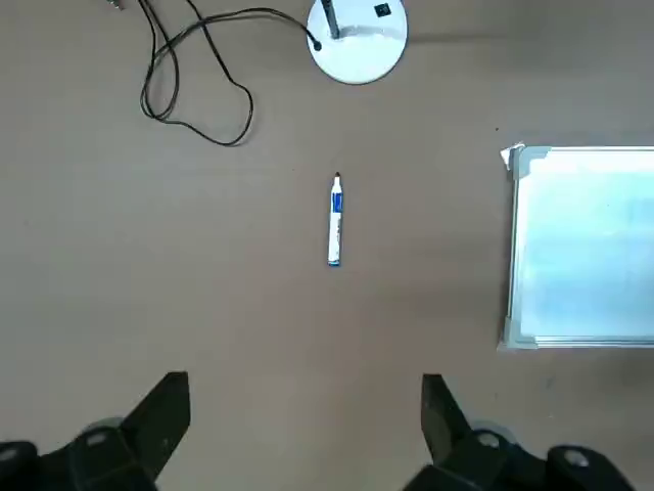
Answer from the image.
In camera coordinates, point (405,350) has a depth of 24 inches.
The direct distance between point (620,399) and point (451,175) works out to 17 inches.
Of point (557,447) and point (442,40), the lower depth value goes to point (557,447).
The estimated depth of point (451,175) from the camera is 23 inches.
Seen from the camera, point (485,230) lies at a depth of 23 inches.
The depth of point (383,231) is 23 inches.
